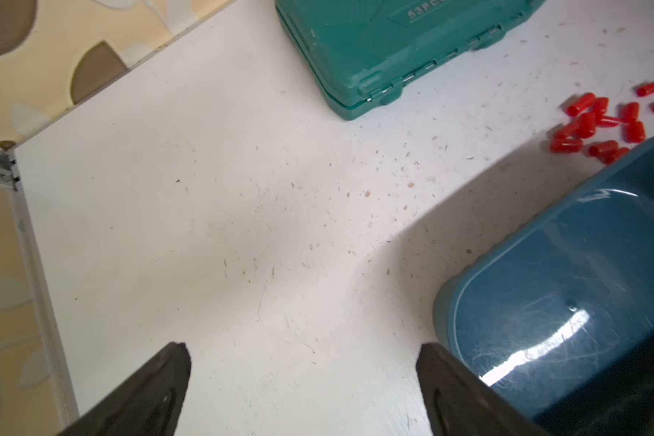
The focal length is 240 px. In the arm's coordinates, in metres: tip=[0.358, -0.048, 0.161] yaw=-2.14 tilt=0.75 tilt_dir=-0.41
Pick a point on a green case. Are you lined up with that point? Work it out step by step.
Green case: pixel (369, 44)
Going straight down, the gripper lands at: (326, 315)
Offset right in the picture: about 0.052 m
Offset up in the picture: about 0.230 m
Picture right, in the arm's axes = (cos(yaw), sin(yaw)) = (cos(-2.14), sin(-2.14)) = (-0.539, -0.842)
Picture up, in the arm's axes = (-sin(yaw), cos(yaw)) = (0.842, -0.539)
Move = offset right * picture right + offset up * picture up = 0.052 * (-0.539, -0.842) + 0.230 * (0.842, -0.539) = (0.166, -0.168) m
Target = tip + move = (0.358, -0.048) + (0.166, -0.168) = (0.524, -0.216) m
Distance to move = sqrt(0.166^2 + (-0.168)^2) = 0.236 m
Lined up (within 0.02 m)? 0.236 >= 0.02, so no
